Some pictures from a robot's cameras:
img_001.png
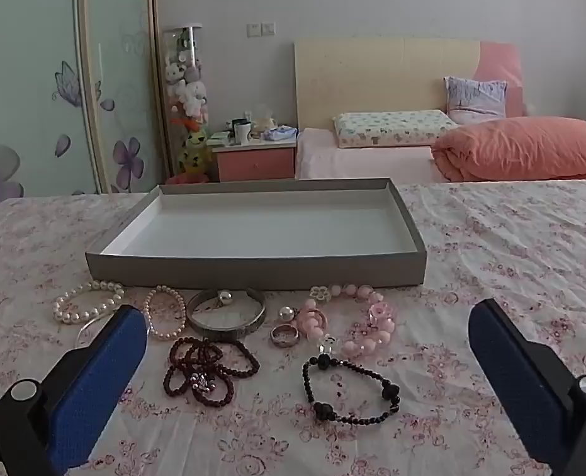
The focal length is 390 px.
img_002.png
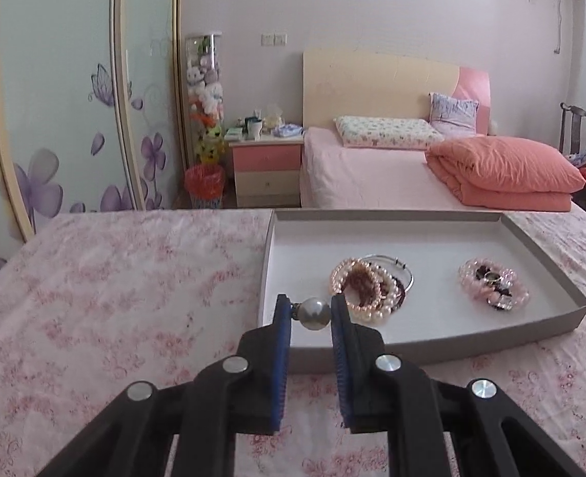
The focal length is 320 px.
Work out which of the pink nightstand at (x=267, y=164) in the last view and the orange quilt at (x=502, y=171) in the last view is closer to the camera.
orange quilt

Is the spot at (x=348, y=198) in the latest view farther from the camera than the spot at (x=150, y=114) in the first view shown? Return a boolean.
false

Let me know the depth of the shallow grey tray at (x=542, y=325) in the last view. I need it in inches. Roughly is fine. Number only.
8

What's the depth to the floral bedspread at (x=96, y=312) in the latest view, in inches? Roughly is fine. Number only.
11

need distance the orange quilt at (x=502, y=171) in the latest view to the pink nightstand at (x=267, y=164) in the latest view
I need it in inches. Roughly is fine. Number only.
54

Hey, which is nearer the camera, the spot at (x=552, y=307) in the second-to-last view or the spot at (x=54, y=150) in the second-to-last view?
spot at (x=552, y=307) in the second-to-last view

